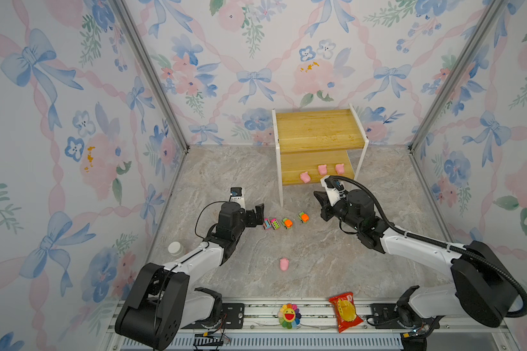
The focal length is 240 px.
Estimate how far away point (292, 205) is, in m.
1.014
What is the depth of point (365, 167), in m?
1.143
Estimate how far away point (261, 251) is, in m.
0.889
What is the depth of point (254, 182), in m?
1.087
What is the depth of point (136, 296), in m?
0.433
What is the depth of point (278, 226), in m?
0.921
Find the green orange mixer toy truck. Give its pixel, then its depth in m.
(287, 223), 0.930 m
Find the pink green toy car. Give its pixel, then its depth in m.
(276, 225), 0.922 m
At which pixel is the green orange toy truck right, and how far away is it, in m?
(304, 217), 0.948 m
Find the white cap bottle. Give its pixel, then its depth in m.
(174, 248), 0.817 m
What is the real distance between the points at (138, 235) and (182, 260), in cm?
48.9
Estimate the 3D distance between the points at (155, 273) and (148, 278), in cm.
1.4
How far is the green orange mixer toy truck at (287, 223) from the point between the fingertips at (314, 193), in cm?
18.4
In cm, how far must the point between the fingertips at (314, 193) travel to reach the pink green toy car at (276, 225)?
21.1
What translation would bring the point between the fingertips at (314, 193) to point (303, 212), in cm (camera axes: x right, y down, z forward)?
-2.8, 9.2, 14.1
